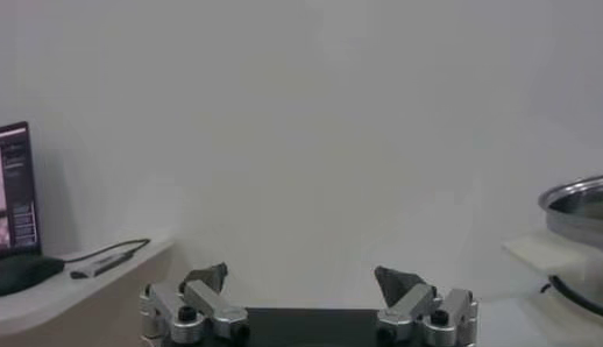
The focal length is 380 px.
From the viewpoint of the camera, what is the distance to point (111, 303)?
2.401 ft

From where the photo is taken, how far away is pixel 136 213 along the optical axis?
714 millimetres

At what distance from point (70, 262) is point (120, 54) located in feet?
1.247

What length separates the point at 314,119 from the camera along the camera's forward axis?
0.670 meters

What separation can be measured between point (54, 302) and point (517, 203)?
26.71 inches

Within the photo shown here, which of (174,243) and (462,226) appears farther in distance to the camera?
(174,243)

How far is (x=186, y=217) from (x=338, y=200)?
28.1 centimetres

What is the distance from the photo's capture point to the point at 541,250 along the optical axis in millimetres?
317

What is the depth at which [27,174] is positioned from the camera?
65.4 cm

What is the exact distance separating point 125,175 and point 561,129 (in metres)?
0.764

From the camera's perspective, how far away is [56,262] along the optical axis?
53.2 centimetres

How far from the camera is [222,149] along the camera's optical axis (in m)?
0.689

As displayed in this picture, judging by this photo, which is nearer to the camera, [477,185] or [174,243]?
[477,185]

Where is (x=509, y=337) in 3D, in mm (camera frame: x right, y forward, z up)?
(297, 550, -234)

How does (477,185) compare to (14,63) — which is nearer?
(477,185)

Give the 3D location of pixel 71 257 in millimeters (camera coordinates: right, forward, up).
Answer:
(-403, 651, -148)

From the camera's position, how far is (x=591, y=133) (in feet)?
2.059

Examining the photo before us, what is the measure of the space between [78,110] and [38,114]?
0.087 m

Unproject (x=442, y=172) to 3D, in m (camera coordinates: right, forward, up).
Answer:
(0.238, 0.654, 0.001)

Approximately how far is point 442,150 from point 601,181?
25.0 centimetres

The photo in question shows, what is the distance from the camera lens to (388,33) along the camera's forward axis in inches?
25.67
